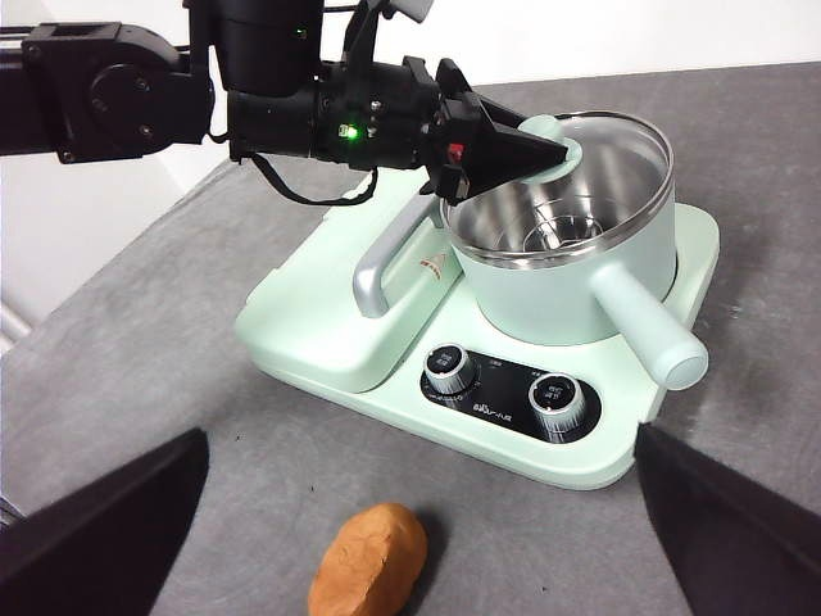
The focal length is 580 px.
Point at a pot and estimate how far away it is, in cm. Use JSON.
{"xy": [568, 257], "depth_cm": 35.1}
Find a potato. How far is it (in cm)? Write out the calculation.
Position in the image: (375, 558)
Opposite edges: (329, 547), (412, 585)
Size in the image = sqrt((412 - 329)^2 + (585 - 547)^2) = 91 px
Real size ≈ 5.9 cm
Depth = focal length * real size / size in the image = 580 * 5.9 / 91 = 37.6 cm
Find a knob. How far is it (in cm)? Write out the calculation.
Position in the image: (449, 365)
Opposite edges: (438, 346), (460, 390)
Size in the image = sqrt((460 - 438)^2 + (390 - 346)^2) = 49 px
Real size ≈ 3.6 cm
Depth = focal length * real size / size in the image = 580 * 3.6 / 49 = 42.6 cm
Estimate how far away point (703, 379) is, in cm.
42.0
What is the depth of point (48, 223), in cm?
142.3
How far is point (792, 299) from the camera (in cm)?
43.9
